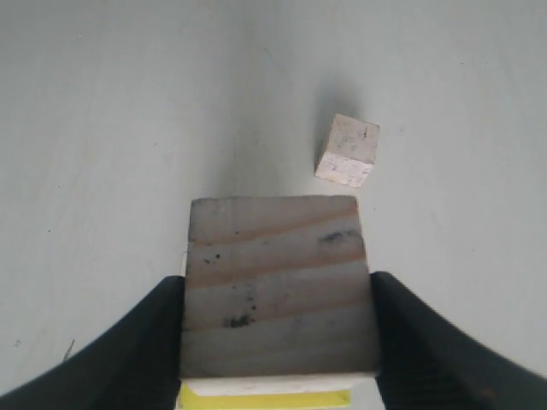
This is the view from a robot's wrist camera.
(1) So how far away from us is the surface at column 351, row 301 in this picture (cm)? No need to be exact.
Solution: 11
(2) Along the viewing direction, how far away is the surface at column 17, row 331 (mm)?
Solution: 277
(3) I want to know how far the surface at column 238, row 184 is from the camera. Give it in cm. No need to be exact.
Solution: 35
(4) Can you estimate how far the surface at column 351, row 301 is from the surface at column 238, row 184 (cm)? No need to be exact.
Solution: 25
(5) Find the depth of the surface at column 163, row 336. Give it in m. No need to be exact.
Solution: 0.10
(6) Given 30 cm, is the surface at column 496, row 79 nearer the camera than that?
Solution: No.
